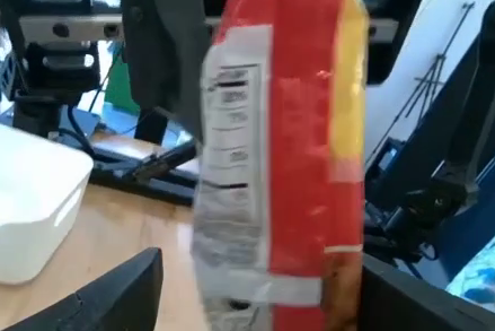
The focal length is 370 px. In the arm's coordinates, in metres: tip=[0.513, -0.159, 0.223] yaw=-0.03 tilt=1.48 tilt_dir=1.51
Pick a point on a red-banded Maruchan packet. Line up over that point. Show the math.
Red-banded Maruchan packet: at (277, 203)
Where the gripper would land: (248, 262)
Offset right in the image ~ -0.005 m, ignoring height (the point only appears right of the landing spot because of the viewpoint)
Offset up in the image ~ -0.017 m, ignoring height (the point only appears above the landing spot because of the viewpoint)
Image right, in the arm's axes = (cos(yaw), sin(yaw)) = (cos(-0.03), sin(-0.03)) = (1.000, -0.030)
Image up, in the arm's axes = (-sin(yaw), cos(yaw)) = (0.030, 1.000)
Move = offset right * image right + offset up * image up = -0.005 * (1.000, -0.030) + (-0.017) * (0.030, 1.000) = (-0.006, -0.017) m
New position = tip + move = (0.513, -0.159) + (-0.006, -0.017) = (0.507, -0.176) m
Distance to move = sqrt((-0.006)**2 + (-0.017)**2) = 0.018 m
Lined up to begin with (within 0.02 m)? 0.018 < 0.02, so yes
